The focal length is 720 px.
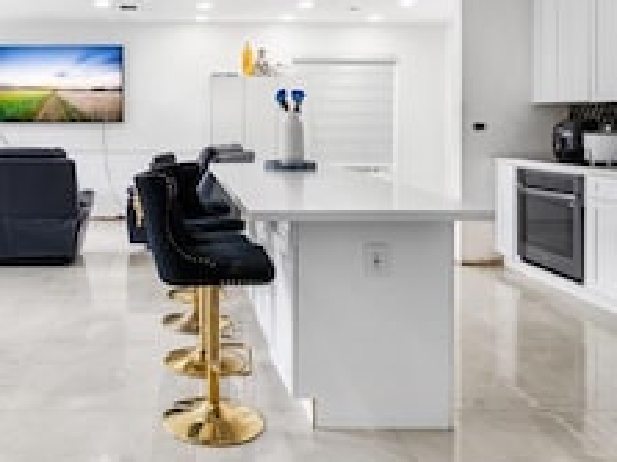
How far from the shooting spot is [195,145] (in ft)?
28.5

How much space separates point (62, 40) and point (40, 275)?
387 cm

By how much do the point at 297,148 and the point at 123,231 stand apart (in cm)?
405

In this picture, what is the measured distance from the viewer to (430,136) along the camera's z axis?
9.09m

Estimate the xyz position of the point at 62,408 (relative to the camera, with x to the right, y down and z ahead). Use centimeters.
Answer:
(-105, 73, 298)

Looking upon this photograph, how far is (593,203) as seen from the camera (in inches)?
201

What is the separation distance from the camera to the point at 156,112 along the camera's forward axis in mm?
8442

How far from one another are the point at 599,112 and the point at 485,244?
4.60 feet

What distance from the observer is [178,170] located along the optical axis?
3.34m

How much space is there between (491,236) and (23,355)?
433 cm

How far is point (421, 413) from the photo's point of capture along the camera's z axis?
10.1 feet

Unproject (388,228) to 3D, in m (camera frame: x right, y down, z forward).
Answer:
(0.28, -0.03, 2.95)

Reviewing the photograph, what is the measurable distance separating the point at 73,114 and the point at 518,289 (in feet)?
17.3

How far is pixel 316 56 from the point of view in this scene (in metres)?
8.58

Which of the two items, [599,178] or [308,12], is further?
[308,12]

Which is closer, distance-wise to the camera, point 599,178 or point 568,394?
point 568,394

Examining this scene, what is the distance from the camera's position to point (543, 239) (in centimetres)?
569

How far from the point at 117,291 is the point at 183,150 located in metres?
3.95

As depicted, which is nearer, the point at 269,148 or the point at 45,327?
the point at 45,327

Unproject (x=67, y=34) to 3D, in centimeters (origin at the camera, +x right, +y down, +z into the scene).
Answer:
(-291, -236, 802)

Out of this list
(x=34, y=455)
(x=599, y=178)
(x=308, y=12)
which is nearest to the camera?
(x=34, y=455)

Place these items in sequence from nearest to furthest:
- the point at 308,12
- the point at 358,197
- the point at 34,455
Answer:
the point at 34,455 < the point at 358,197 < the point at 308,12

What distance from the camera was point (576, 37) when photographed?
572 cm
